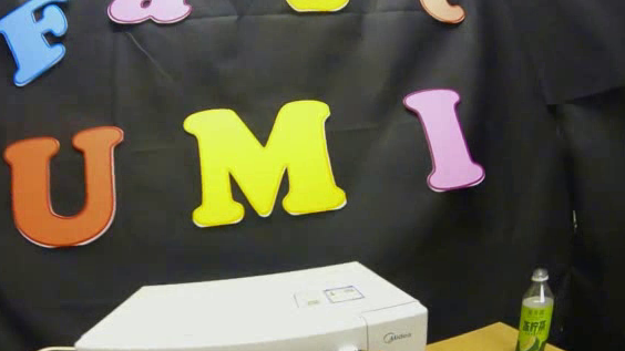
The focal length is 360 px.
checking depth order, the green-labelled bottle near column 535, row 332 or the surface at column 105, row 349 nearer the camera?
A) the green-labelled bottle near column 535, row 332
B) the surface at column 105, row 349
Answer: B) the surface at column 105, row 349
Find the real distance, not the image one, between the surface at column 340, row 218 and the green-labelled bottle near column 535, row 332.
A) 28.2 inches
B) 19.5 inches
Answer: B) 19.5 inches
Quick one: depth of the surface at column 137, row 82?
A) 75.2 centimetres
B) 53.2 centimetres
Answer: A) 75.2 centimetres
